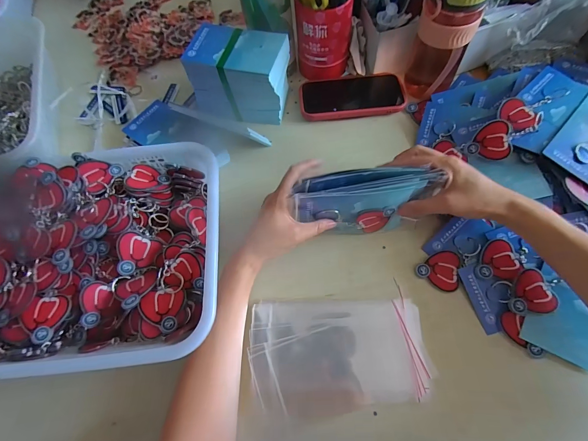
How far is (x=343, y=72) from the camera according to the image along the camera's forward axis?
53.0 centimetres

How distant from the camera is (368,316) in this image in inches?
14.39

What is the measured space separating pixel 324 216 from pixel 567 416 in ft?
1.07

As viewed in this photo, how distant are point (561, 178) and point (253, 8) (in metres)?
0.48

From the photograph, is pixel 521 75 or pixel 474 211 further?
pixel 521 75

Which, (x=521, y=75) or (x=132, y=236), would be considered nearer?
(x=132, y=236)

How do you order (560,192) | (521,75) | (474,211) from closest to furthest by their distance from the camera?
(474,211)
(560,192)
(521,75)

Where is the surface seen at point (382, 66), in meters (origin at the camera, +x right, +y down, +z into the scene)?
(0.151, -0.262, 0.503)

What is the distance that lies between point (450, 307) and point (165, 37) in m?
0.69

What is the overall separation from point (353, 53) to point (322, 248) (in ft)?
1.10

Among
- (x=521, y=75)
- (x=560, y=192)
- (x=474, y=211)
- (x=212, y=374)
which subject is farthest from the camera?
(x=521, y=75)

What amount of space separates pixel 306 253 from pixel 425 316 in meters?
0.16

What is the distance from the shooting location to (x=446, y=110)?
1.489ft

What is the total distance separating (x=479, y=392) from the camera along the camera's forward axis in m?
0.33

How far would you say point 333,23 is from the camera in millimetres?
436

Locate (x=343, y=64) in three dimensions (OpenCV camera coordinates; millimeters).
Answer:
(86, -273, 518)

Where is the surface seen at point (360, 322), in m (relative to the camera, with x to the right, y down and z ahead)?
(0.083, 0.126, 0.366)

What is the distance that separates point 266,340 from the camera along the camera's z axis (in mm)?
357

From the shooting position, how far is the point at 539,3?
0.43 m

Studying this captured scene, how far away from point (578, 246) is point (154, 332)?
446 millimetres

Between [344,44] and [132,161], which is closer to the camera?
[132,161]

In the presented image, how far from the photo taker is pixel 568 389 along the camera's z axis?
0.31 metres

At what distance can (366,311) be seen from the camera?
368 millimetres
